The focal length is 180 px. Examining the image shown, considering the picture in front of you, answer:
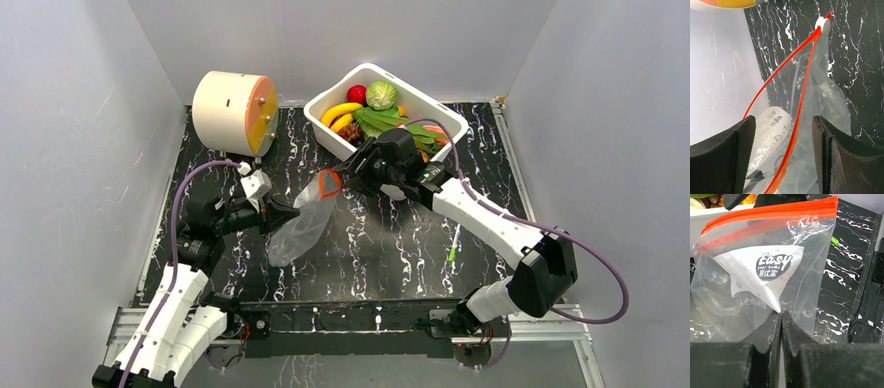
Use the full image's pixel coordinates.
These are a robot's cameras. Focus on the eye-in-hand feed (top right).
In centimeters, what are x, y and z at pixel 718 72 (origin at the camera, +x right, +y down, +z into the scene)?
(-25.7, -9.1, 66.4)

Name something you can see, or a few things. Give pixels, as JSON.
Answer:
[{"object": "zipper", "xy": [799, 109]}]

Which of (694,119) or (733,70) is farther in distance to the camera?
(733,70)

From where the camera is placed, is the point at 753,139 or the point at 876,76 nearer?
the point at 753,139

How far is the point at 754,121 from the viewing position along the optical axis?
0.14 metres

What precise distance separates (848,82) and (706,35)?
0.53 m

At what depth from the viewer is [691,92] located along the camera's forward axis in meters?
0.62

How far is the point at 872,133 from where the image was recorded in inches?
13.66

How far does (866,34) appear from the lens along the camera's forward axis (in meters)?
0.30

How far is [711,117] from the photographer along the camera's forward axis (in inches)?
26.15

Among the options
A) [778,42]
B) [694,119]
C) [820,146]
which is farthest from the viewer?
[694,119]

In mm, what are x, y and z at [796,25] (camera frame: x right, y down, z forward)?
(23, -179, 443)

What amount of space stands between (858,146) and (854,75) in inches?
11.42

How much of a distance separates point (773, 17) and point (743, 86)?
1.013 ft

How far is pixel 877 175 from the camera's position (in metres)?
0.05

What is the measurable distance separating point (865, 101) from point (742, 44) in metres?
0.54

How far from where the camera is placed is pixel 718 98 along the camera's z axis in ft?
2.21

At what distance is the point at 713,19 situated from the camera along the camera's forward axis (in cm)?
64.1
